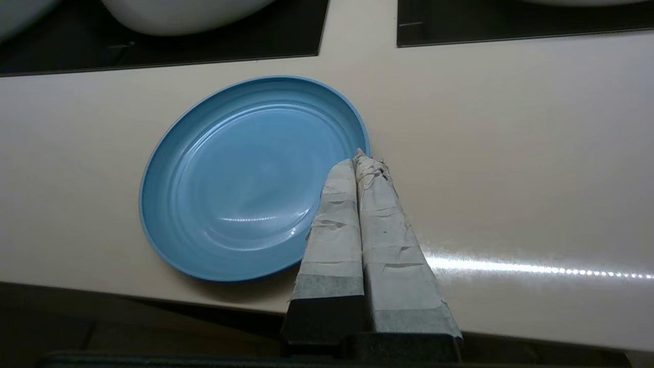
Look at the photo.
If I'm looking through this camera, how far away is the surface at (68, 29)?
Roughly 49.6 centimeters
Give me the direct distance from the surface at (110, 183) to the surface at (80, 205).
Roughly 3.2 centimeters
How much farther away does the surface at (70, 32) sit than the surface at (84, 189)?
Roughly 16.5 centimeters
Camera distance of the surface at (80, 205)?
Roughly 31.6 centimeters
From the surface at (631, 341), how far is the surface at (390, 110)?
Roughly 22.8 centimeters
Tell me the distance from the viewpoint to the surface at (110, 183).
Roughly 32.3 centimeters
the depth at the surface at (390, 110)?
Roughly 30.5 centimeters
